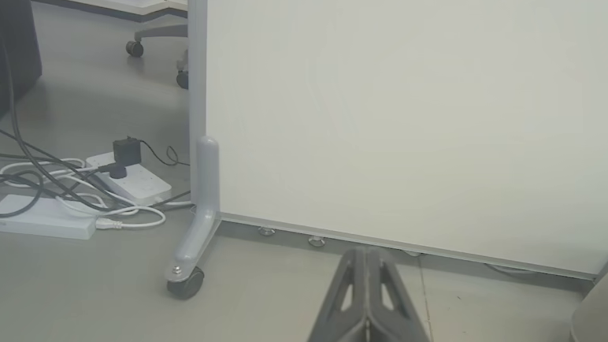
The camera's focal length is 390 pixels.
3D distance between pixel (494, 27) and pixel (209, 218) (centimetres): 63.3
true distance pixel (531, 252) to pixel (454, 61) (centimetres): 49.1
pixel (531, 252) range from camera (centimetres): 80.8
depth reading for pixel (276, 158) (centimetres): 77.5
pixel (454, 61) or pixel (529, 198) in front: pixel (454, 61)
